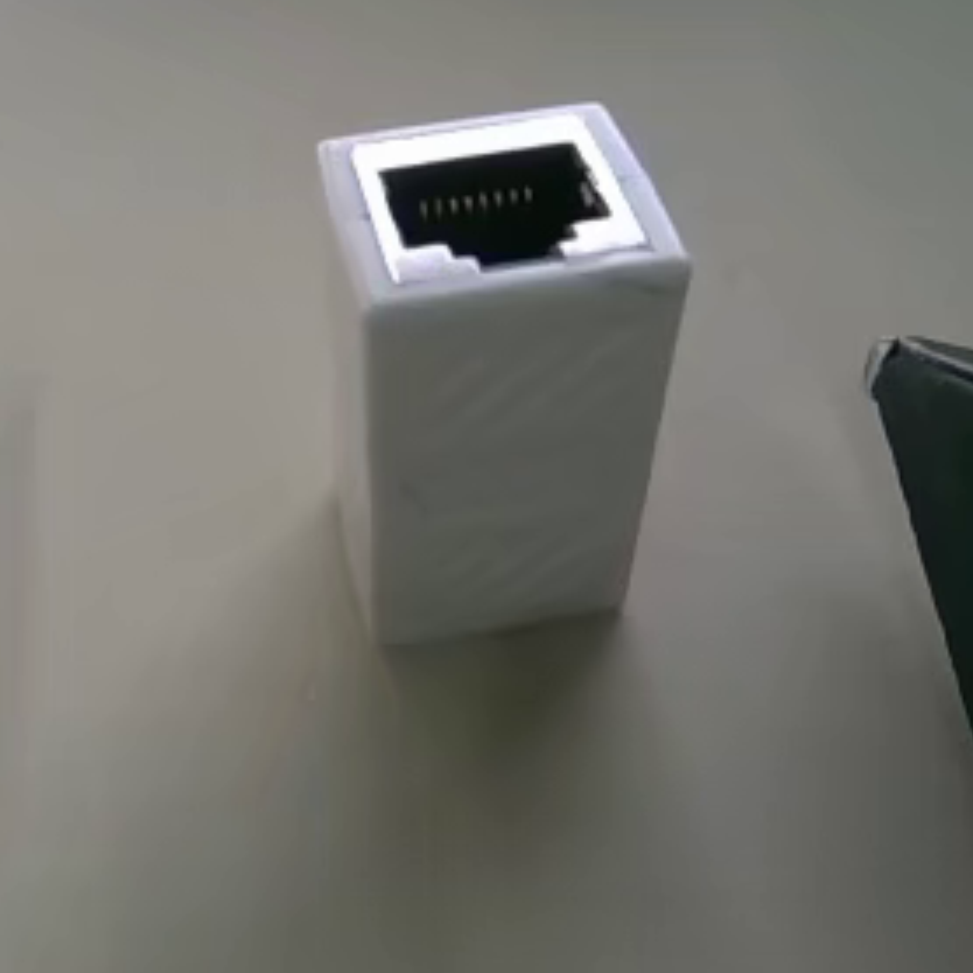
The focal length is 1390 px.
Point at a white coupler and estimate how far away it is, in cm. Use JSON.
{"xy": [498, 362], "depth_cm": 8.7}
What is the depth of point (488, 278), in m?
0.083
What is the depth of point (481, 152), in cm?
9.0
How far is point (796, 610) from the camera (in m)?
0.104
